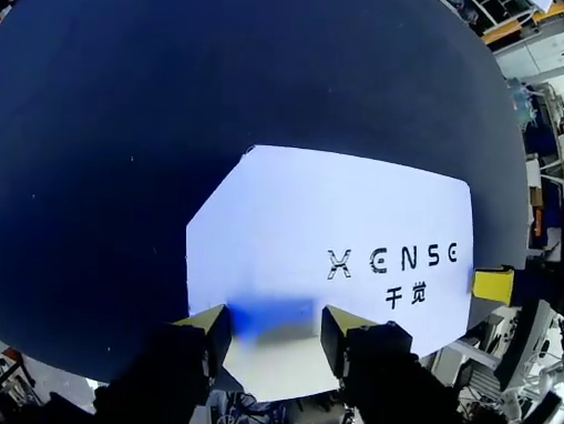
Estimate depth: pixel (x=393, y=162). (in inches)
7.3 in
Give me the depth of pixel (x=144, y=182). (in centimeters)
13.3 cm
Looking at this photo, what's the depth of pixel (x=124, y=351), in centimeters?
12.2 cm
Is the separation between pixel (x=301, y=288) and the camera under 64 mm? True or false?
false
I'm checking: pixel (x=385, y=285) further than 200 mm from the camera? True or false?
false
